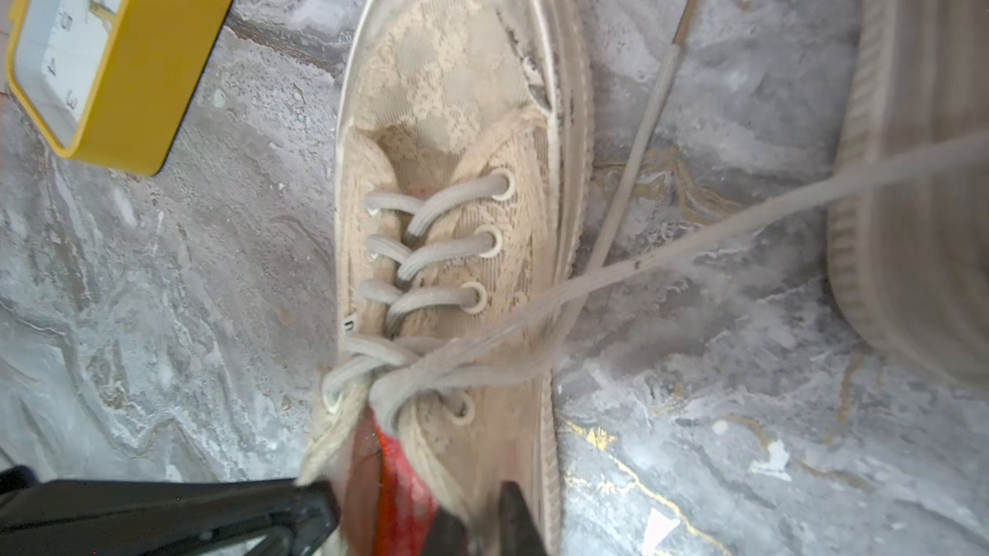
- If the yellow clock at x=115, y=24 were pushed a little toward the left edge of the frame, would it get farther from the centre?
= yes
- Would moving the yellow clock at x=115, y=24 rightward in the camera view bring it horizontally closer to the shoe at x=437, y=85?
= yes
